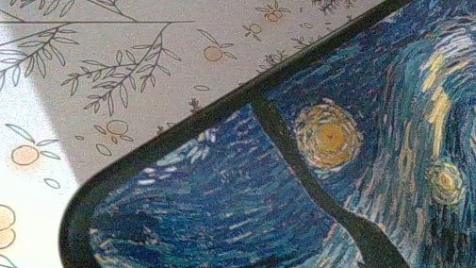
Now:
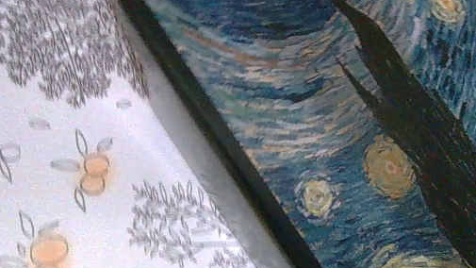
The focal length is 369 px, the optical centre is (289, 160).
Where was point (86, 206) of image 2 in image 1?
out of view
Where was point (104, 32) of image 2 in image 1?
out of view
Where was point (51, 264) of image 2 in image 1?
out of view
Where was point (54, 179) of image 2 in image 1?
out of view
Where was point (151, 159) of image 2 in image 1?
out of view
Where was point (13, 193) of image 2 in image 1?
out of view
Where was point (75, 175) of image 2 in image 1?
out of view
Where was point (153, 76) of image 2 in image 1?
out of view
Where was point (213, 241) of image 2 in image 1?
out of view
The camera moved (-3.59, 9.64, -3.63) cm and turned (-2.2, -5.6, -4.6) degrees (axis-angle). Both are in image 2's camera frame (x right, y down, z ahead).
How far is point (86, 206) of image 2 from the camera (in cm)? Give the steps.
Match in image 1: out of view, so can't triangulate
Depth by eye: about 14.9 cm
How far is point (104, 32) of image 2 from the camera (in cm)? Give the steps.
Match in image 1: out of view, so can't triangulate
Depth by eye: about 16.3 cm
